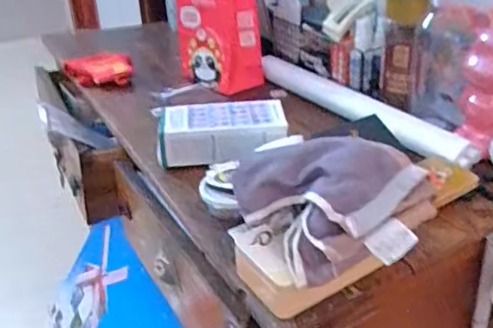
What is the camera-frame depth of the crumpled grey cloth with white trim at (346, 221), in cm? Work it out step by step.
Edge pixels: (241, 212), (435, 212)
True span across the view: about 15.5 cm
Span in pixels = 435 - 241 = 194 px
Focal length: about 510 px
Depth = focal length * true span / span in pixels = 510 * 15.5 / 194 = 40.7 cm
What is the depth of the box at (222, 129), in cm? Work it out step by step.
Edge pixels: (157, 138), (288, 128)
True span across the view: about 15.8 cm
Span in pixels = sqrt((288 - 157)^2 + (138 - 128)^2) = 131 px
Depth = focal length * true span / span in pixels = 510 * 15.8 / 131 = 61.5 cm
